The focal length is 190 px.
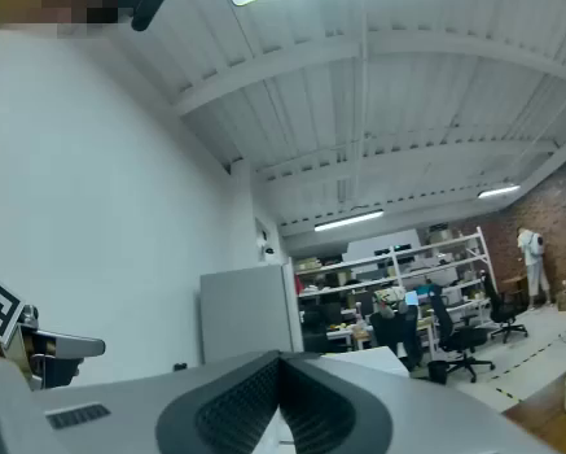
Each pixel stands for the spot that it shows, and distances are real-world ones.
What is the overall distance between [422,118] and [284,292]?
238.6 cm

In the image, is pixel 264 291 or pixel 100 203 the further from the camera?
pixel 264 291

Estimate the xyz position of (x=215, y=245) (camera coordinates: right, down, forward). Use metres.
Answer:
(-0.544, 0.144, 1.522)

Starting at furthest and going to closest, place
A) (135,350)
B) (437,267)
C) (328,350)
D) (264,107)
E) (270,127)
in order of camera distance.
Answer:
(437,267) > (328,350) > (270,127) > (264,107) > (135,350)

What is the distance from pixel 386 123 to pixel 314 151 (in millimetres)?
869

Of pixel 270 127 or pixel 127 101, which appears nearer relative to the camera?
pixel 127 101

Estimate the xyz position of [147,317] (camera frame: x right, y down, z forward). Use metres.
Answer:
(-0.641, 0.405, 0.740)

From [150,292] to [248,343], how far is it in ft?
1.84

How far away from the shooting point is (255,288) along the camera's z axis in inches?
39.56

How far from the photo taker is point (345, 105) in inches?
67.77

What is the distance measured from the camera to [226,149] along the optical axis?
2052 millimetres

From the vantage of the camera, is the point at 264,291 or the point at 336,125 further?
the point at 336,125

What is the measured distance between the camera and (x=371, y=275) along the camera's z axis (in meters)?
4.46

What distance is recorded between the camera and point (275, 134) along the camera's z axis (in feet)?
6.47

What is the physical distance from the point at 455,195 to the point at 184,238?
15.815 feet

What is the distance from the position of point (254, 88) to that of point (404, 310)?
94.75 inches

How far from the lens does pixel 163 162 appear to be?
3.736 feet

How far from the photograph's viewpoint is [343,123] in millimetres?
1924

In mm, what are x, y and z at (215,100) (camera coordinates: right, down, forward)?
(-566, -1101, 1522)

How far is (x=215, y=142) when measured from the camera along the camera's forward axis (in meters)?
1.93

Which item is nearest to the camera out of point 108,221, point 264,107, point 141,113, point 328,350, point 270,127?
point 108,221

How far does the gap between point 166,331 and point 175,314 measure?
4.37 inches

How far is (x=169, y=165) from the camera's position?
118.3 cm
